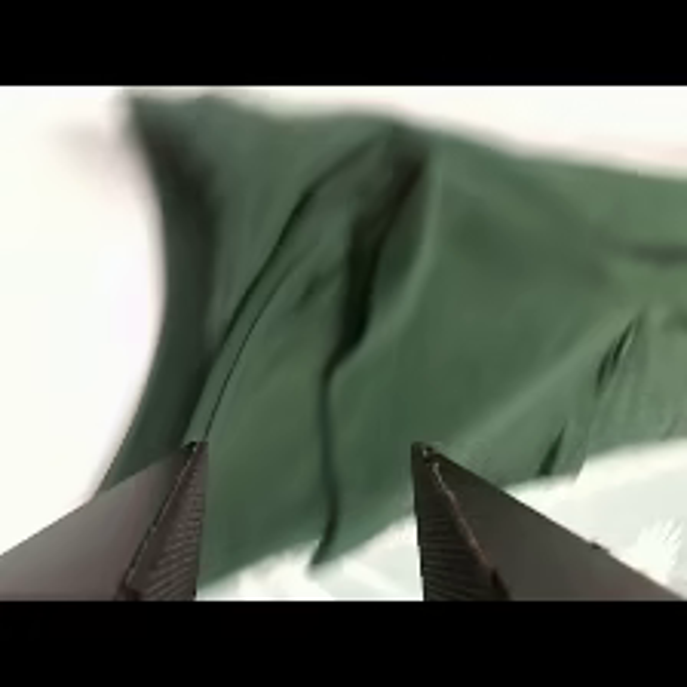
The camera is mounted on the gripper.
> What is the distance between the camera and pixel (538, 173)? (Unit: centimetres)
30.8cm
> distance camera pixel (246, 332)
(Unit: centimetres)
24.9cm
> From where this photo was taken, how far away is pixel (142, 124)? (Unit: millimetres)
203mm
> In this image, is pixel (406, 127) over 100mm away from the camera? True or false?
true
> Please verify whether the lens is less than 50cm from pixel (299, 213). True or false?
true
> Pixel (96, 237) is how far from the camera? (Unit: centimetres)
20.8cm
